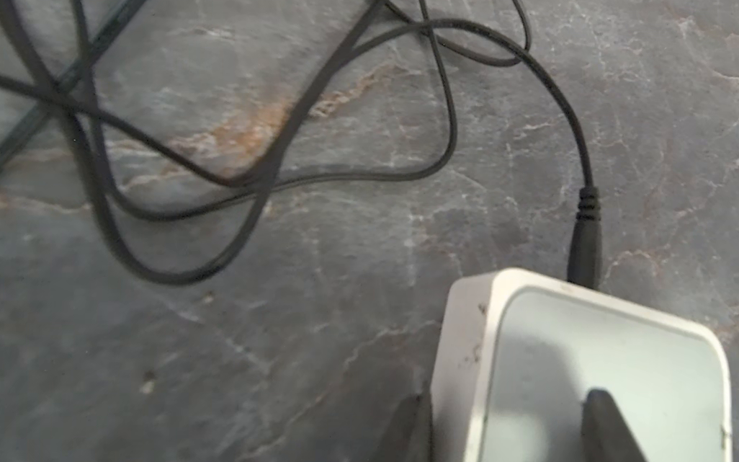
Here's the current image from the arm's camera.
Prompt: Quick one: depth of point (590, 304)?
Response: approximately 9.6 centimeters

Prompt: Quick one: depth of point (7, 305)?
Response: approximately 9.9 centimeters

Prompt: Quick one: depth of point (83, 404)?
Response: approximately 9.9 centimeters

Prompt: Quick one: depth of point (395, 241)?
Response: approximately 11.6 centimeters

